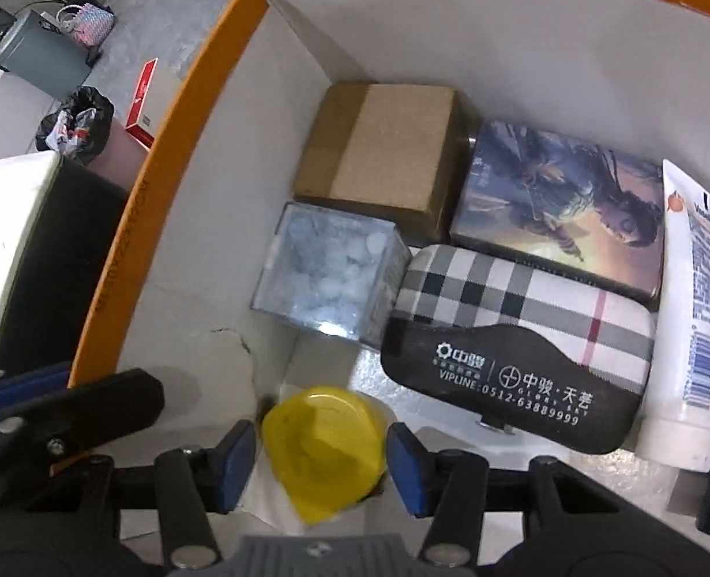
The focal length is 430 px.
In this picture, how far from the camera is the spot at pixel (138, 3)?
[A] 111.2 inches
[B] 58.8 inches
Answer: [B] 58.8 inches
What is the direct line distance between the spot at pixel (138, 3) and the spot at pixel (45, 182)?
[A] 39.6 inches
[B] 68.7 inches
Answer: [B] 68.7 inches
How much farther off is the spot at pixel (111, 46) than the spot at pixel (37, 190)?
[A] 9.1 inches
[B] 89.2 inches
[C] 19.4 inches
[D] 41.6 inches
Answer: [D] 41.6 inches
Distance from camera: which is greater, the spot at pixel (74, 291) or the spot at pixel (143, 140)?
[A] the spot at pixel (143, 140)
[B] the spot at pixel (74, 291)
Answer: [A] the spot at pixel (143, 140)
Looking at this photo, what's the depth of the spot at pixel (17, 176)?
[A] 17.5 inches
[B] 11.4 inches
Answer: [A] 17.5 inches
